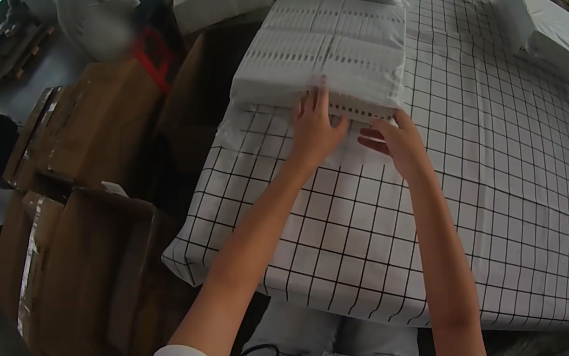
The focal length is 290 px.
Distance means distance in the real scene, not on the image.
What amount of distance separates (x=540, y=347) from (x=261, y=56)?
2.969ft

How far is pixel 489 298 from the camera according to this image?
36.8 cm

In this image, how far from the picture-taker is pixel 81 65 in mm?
960

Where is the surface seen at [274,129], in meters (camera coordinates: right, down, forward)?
(-0.020, -0.095, 0.553)

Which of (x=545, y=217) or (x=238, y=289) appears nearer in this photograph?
(x=238, y=289)

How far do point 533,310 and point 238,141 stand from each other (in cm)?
66.5

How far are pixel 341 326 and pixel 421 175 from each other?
357 mm

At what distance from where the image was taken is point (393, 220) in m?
0.453

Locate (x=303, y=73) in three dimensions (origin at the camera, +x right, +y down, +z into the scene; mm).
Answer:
(30, -194, 504)

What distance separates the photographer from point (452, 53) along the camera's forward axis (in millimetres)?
574

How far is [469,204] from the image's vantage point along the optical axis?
1.441 ft

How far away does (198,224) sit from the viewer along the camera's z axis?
1.636 feet

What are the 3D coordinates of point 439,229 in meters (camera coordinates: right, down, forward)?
(0.197, 0.061, 0.322)

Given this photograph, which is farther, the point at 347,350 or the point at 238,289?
the point at 347,350

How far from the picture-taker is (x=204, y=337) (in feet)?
0.862

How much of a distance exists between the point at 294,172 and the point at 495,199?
38.5 cm

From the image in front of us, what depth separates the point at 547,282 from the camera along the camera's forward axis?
34.8 centimetres

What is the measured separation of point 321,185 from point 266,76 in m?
0.228

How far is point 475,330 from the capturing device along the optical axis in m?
0.264

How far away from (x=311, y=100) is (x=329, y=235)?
226 mm
